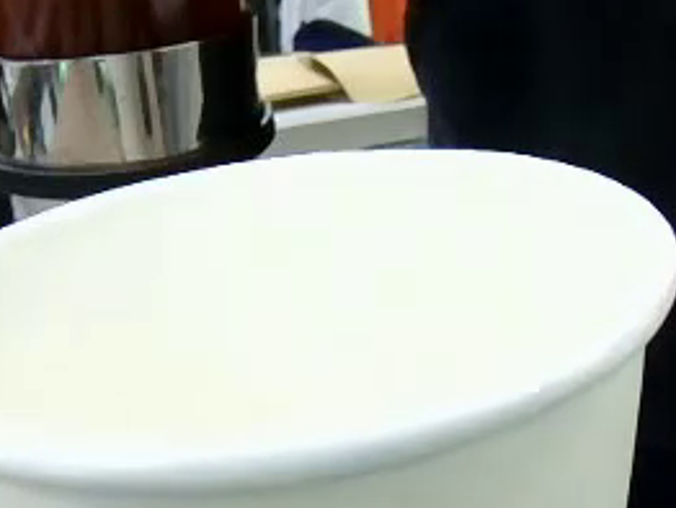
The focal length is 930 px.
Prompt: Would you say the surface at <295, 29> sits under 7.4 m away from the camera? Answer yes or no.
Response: yes

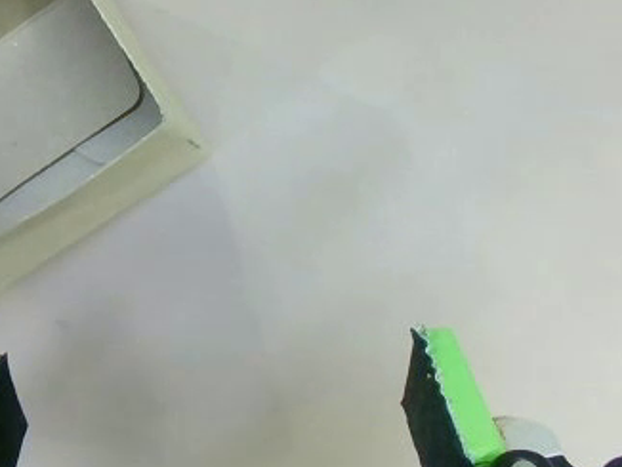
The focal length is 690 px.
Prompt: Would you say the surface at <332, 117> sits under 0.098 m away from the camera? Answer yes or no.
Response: no

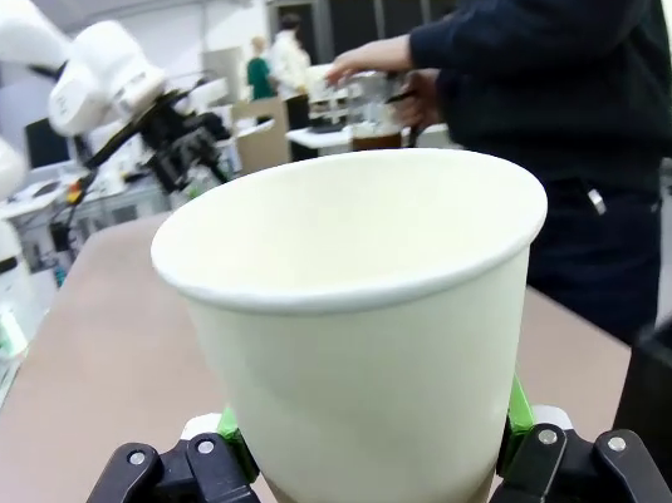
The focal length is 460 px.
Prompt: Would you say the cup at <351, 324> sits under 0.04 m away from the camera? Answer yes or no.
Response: no

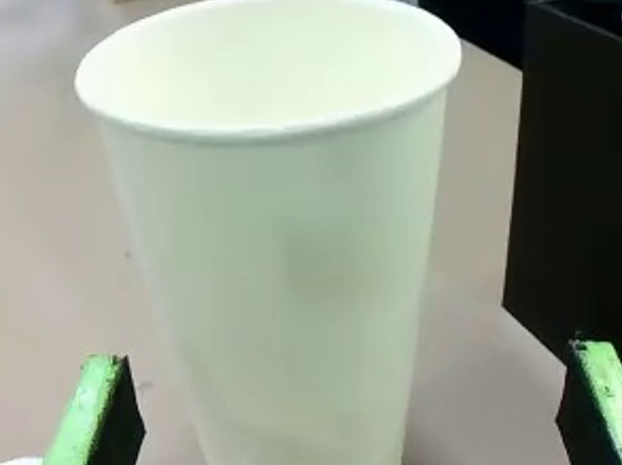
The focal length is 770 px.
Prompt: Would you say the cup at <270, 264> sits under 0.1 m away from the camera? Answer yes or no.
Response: no

